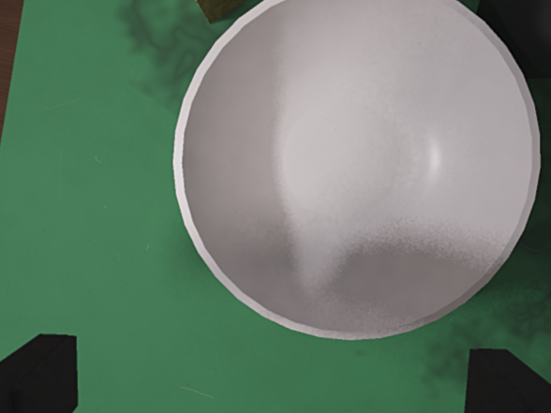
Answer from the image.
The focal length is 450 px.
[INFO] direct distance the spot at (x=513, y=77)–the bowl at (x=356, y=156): 70 millimetres
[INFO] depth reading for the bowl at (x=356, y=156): 202 millimetres
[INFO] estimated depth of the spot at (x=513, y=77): 158 millimetres
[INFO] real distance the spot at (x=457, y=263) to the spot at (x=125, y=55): 170 millimetres
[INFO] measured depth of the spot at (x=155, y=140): 206 millimetres
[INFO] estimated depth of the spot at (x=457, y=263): 182 millimetres
